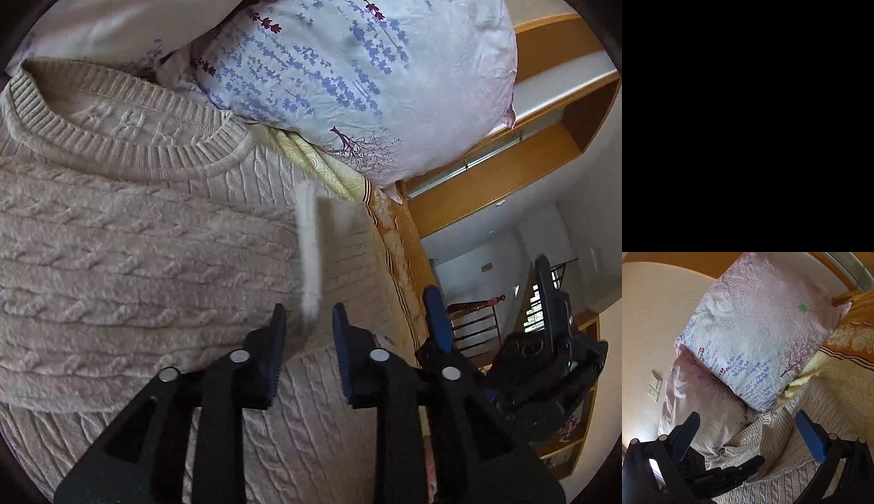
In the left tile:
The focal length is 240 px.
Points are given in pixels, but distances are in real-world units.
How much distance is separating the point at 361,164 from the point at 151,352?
31.8 centimetres

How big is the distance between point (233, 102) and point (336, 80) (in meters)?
0.10

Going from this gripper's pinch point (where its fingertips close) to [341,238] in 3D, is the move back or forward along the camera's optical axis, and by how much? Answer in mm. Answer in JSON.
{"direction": "forward", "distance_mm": 92}

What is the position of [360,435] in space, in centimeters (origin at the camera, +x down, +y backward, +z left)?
(14.9, -14.9, -4.1)

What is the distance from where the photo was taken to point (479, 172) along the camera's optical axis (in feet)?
4.03

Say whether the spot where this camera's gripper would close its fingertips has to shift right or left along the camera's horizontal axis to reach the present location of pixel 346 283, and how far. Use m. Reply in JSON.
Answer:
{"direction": "right", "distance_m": 0.032}

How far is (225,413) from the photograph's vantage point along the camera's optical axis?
5.2 cm

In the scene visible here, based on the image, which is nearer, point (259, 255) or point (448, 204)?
point (259, 255)

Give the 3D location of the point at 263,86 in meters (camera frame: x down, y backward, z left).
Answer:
(-0.151, -0.174, 0.042)

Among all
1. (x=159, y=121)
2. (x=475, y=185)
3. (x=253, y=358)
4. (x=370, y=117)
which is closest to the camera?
(x=253, y=358)

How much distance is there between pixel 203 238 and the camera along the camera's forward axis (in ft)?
0.42

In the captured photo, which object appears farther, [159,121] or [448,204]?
[448,204]

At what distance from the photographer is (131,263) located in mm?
92

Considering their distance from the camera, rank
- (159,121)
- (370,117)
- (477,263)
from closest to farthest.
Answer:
(159,121) → (370,117) → (477,263)

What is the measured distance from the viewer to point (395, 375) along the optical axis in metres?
0.07

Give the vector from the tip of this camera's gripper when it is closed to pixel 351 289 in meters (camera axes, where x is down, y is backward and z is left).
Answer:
(-0.002, -0.075, -0.036)

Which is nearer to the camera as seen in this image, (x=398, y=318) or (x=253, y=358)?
(x=253, y=358)

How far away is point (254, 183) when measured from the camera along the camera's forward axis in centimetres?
17.7

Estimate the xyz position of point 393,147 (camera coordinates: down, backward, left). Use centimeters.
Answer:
(-13.6, -27.4, -10.9)

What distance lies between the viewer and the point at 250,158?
185mm

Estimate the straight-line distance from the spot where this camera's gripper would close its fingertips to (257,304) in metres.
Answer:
0.03

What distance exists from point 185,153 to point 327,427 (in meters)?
0.21

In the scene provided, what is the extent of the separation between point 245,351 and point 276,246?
0.10 meters

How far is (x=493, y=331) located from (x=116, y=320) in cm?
439.5

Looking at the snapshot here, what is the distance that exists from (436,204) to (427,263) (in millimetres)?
1164

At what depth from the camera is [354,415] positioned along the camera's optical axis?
0.510 feet

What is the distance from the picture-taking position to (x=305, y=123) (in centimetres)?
22.4
